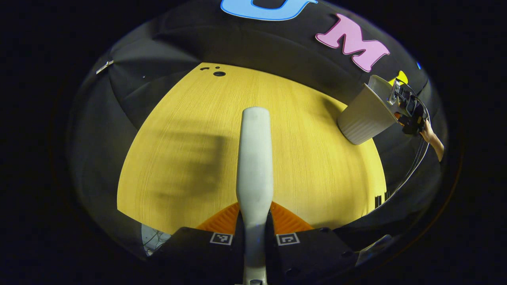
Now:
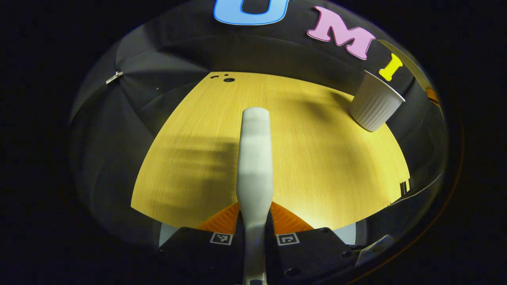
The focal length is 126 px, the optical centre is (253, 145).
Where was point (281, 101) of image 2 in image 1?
[270, 101]
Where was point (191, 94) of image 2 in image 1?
[179, 83]
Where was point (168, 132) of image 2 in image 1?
[152, 125]
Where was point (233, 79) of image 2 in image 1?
[224, 73]
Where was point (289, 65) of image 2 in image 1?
[286, 64]
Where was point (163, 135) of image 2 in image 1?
[146, 129]
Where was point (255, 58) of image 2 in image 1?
[252, 52]
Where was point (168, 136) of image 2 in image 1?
[151, 129]
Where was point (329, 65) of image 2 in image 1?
[327, 71]
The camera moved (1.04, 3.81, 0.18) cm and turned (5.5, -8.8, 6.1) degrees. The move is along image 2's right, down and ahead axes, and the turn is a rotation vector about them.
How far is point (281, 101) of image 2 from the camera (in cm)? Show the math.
Match in image 1: (270, 101)
Lens distortion: too large to triangulate
Depth by eye ≈ 43.5 cm
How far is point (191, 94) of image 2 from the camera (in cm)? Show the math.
Match in image 1: (179, 83)
Lens distortion: too large to triangulate
Depth by eye ≈ 44.3 cm
